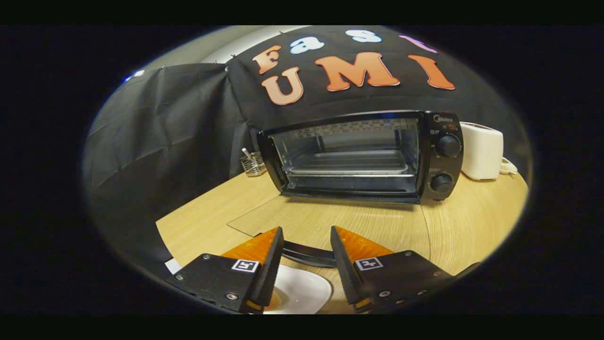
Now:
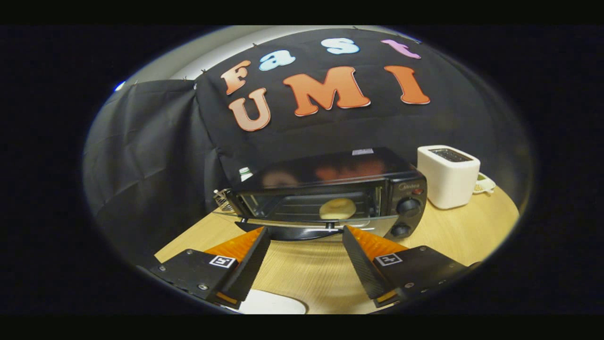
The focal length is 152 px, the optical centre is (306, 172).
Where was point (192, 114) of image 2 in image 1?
[224, 91]
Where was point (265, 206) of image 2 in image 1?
[294, 158]
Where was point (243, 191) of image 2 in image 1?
[275, 132]
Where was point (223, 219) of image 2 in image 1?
[247, 181]
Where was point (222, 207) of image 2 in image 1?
[247, 171]
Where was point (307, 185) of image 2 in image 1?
[343, 120]
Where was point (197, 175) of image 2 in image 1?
[225, 147]
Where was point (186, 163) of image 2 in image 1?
[215, 134]
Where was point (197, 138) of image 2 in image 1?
[228, 112]
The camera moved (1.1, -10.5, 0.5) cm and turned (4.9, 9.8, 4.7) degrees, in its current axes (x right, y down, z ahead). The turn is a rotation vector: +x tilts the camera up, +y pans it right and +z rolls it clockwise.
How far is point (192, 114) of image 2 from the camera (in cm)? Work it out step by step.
Same point in image 1: (224, 91)
Lens distortion: too large to triangulate
Depth ~ 84.6 cm
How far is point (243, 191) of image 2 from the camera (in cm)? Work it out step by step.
Same point in image 1: (275, 132)
Lens distortion: too large to triangulate
Depth ~ 29.0 cm
